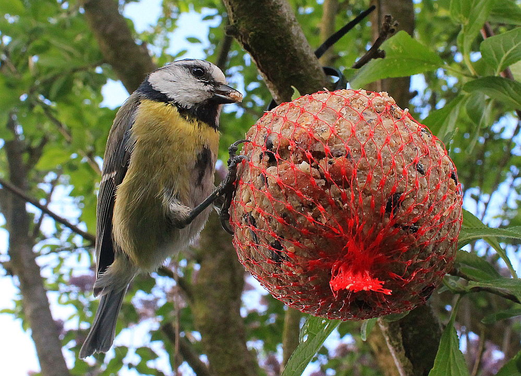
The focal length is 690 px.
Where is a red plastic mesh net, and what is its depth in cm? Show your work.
Pixel: (346, 205)
Edges: (267, 113), (425, 299)
Apparent size = √((425 − 267)² + (299 − 113)²) = 244 px
Real size ≈ 7.7 cm
Depth = focal length × real size / apparent size = 690 × 7.7 / 244 = 21.8 cm
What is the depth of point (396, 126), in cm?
22.2
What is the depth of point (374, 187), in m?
0.210
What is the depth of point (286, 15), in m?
0.267
